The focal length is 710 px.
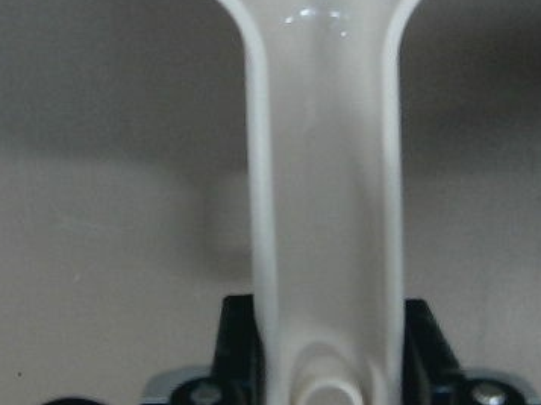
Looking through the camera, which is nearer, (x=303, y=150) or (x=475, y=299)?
(x=303, y=150)

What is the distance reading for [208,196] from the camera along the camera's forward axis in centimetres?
22.7

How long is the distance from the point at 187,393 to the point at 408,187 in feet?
0.439

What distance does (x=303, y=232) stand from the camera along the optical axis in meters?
0.150

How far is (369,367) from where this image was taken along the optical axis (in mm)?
150

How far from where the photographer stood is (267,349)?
14.5 cm

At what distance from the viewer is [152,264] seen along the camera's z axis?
0.771 feet

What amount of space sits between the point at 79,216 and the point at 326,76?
4.45 inches

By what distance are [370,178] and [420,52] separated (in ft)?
0.260

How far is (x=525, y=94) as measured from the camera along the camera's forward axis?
0.217 meters

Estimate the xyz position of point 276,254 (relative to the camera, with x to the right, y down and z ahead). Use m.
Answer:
(0.001, 0.011, 0.148)

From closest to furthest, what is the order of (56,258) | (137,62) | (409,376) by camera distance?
(409,376), (137,62), (56,258)

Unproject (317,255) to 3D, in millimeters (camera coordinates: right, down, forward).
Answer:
(10, 11, 151)

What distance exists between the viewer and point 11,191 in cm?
22.5

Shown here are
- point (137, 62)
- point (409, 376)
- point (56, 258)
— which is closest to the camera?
point (409, 376)

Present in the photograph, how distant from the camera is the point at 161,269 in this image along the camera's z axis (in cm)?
23.6

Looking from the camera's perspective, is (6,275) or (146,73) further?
(6,275)

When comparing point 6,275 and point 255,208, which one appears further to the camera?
point 6,275

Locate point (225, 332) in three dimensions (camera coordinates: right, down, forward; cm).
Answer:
(-0.9, 2.5, 13.8)

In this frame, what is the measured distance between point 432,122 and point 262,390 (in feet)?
0.362

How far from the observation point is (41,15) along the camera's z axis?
206 mm

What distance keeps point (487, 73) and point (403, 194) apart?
0.151ft

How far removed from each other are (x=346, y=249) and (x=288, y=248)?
0.012 metres
